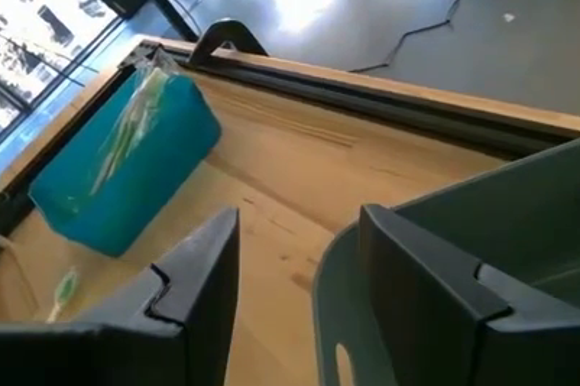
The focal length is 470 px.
### Which side would I find the grey bin seen at x=550, y=216 on relative to my fingers, left or right?
Right!

### For the next grasp on the teal bin seen at x=100, y=220, shift left or shift right?
It's left for the teal bin seen at x=100, y=220.

### In the end effector frame, what up/down move lines me up with the teal bin seen at x=100, y=220, in cm?
Roughly 15.8 cm down.

### How far in the gripper's pointing direction does the teal bin seen at x=100, y=220 lie beyond the fingertips, in cm?
I'd say 26.9 cm.

### Along the approach direction, how far is the grey bin seen at x=550, y=216 past the fingertips, in cm?
It's 9.5 cm.

